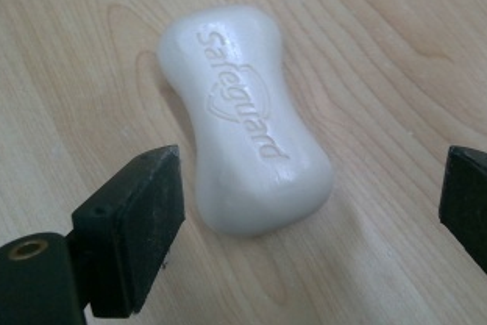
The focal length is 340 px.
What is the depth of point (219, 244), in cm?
13.4
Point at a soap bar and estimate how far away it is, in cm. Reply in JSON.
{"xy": [264, 166], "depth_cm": 11.6}
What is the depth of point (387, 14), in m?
0.174
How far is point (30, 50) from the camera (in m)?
0.151
